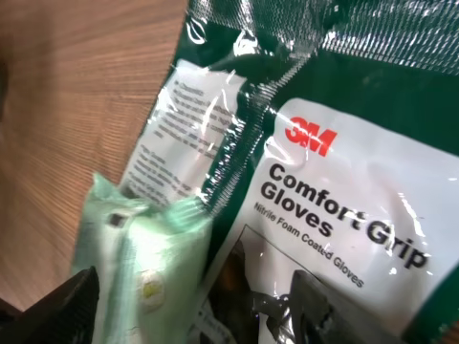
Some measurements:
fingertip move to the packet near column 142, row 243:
left 0.02 m / up 0.00 m / forward 0.02 m
